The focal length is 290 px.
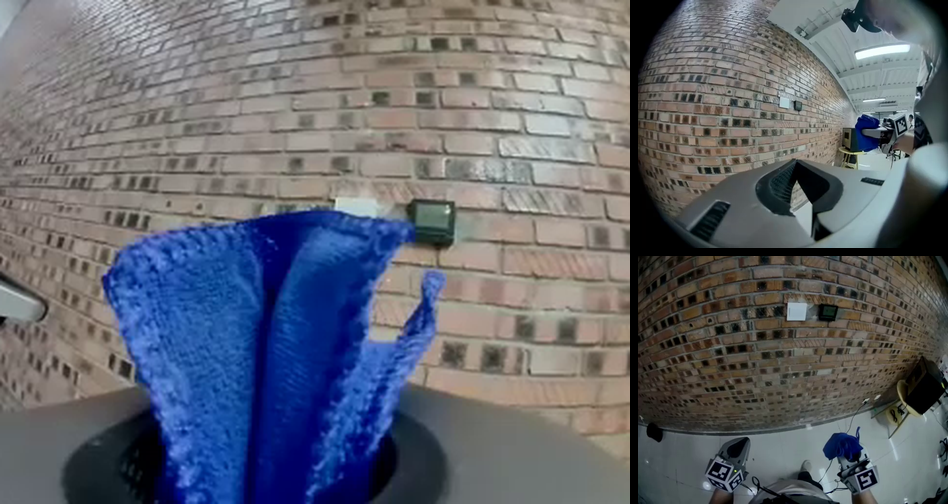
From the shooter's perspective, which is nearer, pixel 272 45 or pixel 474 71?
pixel 474 71

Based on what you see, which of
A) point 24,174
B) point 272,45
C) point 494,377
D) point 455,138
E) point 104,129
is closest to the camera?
point 494,377

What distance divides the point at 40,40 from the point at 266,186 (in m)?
2.548

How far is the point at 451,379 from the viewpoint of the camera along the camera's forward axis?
1.770 feet

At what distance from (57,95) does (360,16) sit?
1517 millimetres

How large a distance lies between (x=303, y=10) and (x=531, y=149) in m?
0.750

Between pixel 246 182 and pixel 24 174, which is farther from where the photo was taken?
pixel 24 174

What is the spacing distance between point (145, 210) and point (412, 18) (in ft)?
3.083

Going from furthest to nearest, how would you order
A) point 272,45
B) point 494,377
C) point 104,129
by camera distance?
point 104,129 → point 272,45 → point 494,377

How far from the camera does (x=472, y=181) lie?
0.581 meters

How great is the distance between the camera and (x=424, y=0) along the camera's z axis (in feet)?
2.141

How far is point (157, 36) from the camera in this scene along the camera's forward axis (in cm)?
90.4

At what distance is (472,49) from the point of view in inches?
23.97

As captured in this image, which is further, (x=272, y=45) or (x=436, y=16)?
(x=272, y=45)

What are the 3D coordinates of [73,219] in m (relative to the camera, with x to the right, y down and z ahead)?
(-0.870, -0.100, 0.855)

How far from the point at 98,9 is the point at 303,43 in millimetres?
1564

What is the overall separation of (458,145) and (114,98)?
1.204 metres

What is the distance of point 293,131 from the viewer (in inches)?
27.30

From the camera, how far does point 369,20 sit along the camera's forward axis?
2.247 ft

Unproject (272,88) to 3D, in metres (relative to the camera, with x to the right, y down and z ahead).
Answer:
(-0.110, -0.446, 0.728)

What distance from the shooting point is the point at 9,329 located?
0.882 m

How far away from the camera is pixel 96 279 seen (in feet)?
2.563

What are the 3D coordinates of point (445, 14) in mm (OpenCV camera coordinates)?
(377, -628, 635)
